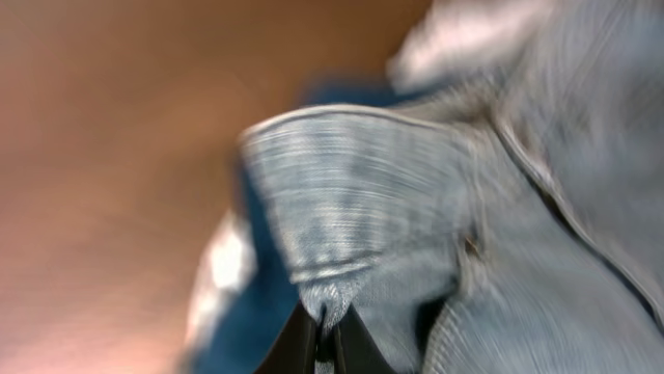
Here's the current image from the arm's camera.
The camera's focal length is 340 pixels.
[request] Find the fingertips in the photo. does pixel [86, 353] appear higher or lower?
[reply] lower
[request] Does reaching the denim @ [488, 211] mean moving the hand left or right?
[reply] right
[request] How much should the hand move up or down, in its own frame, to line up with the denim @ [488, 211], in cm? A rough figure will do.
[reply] 5 down
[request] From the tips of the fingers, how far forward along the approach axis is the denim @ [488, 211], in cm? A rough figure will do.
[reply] 15
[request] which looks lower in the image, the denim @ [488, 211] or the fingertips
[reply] the fingertips
